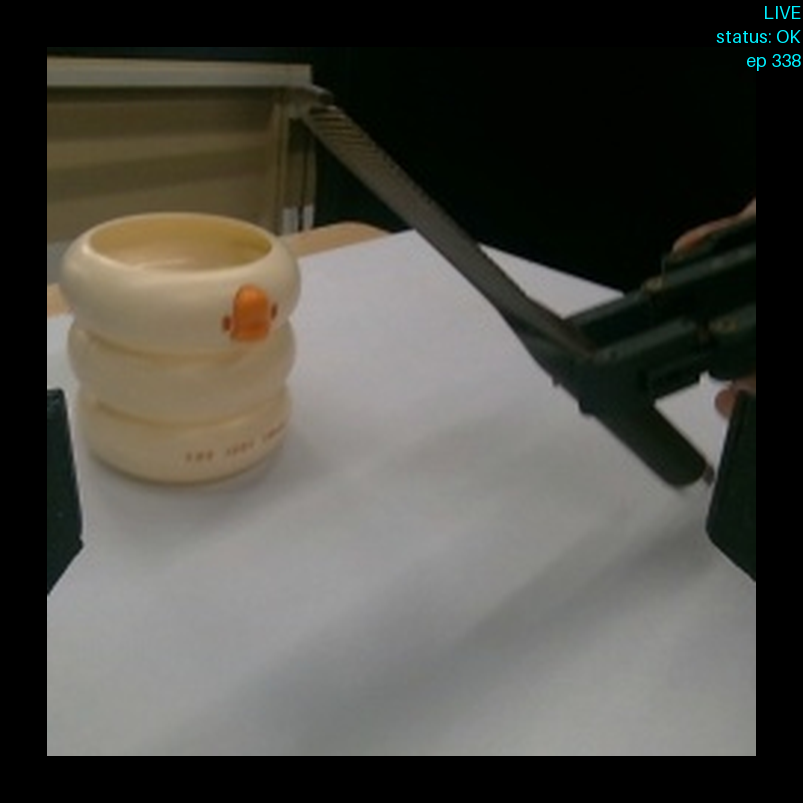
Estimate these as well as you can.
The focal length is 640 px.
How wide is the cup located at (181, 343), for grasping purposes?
about 0.096 m
